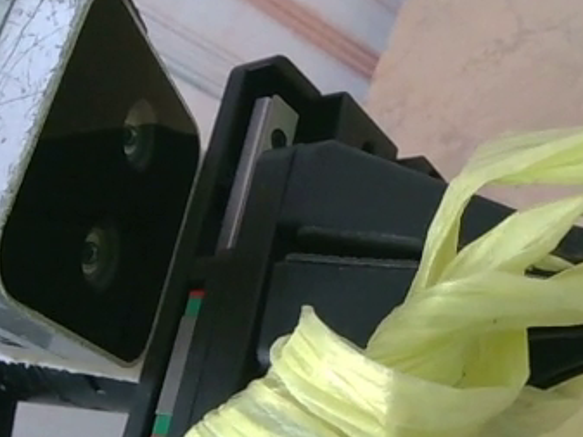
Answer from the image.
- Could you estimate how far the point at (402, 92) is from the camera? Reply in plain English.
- Relative to the camera, the point at (402, 92) sits at a depth of 65.8 cm.
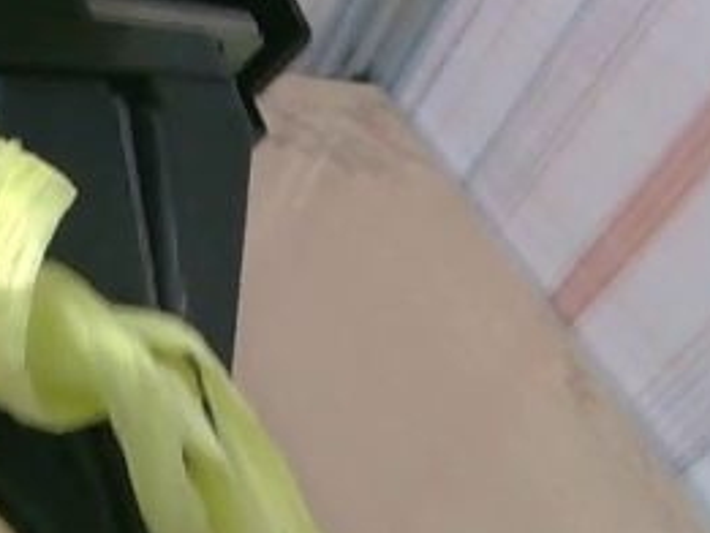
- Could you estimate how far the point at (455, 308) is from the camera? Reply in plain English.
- Relative to the camera, the point at (455, 308) sits at a depth of 69.7 cm.
